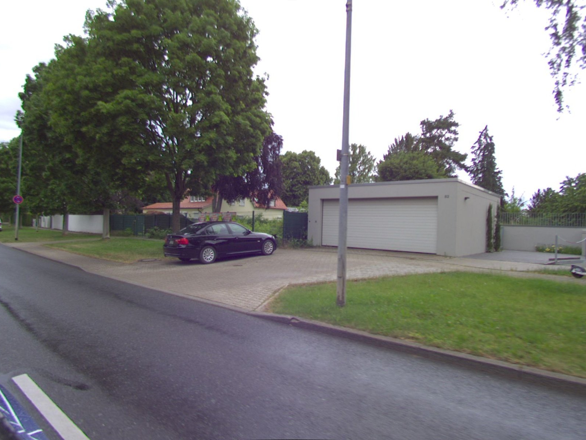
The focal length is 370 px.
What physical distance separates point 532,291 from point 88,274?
473 inches

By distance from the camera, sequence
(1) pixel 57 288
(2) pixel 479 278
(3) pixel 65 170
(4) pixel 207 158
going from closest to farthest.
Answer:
(2) pixel 479 278 → (1) pixel 57 288 → (4) pixel 207 158 → (3) pixel 65 170

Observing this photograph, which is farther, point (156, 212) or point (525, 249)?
point (156, 212)

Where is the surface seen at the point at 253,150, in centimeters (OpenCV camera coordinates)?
(-174, -294, 1605)

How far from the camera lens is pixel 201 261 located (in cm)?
1240

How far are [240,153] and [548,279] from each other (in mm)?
11859

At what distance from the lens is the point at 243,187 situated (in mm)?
49147

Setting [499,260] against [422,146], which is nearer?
[499,260]

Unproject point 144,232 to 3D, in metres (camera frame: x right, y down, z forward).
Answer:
(-12.23, 0.98, 30.26)

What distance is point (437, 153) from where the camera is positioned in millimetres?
54490

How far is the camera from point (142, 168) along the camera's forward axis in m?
14.0

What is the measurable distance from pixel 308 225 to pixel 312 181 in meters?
52.3

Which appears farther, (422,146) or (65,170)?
(422,146)

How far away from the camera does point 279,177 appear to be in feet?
147

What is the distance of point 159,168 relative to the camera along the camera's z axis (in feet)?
45.0

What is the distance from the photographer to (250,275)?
10.3m

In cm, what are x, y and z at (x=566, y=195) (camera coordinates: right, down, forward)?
(3025, -266, 4022)

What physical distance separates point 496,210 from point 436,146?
3964 cm

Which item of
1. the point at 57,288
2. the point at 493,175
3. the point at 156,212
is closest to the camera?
the point at 57,288

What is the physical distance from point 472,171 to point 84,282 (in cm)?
5285

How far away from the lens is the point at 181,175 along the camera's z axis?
15.6 m

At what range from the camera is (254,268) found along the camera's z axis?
39.7 ft

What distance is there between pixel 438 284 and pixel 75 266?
12511mm
